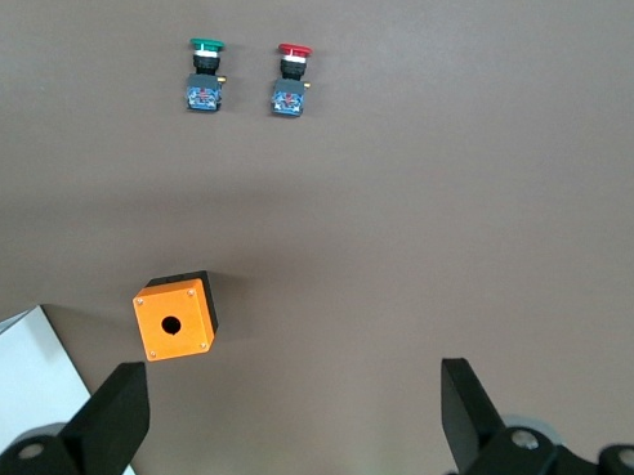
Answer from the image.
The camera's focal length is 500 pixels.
<question>In reach or out of reach: with a 800 millimeters straight-line reach from the fingertips, is the orange box @ (175,316) within reach? Reply YES or NO.</question>
<answer>YES.</answer>
<question>Taking the red button @ (291,80) as the fixed target, in which direction, right or left, must the orange box @ (175,316) travel within the frame?</question>
<answer>right</answer>
<question>Moving the red button @ (291,80) toward the orange box @ (175,316): up or down, as seen in the picture?</question>
<answer>down</answer>
